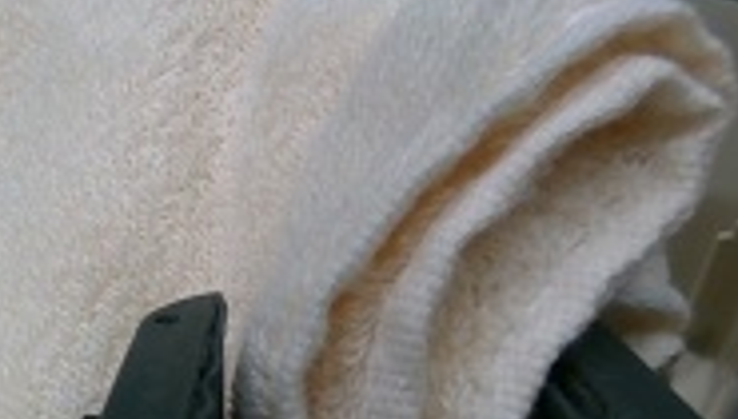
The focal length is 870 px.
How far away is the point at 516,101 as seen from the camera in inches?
3.54

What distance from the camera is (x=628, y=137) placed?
0.310ft

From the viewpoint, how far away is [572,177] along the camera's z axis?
0.093m

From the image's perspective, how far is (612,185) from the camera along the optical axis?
0.093 metres
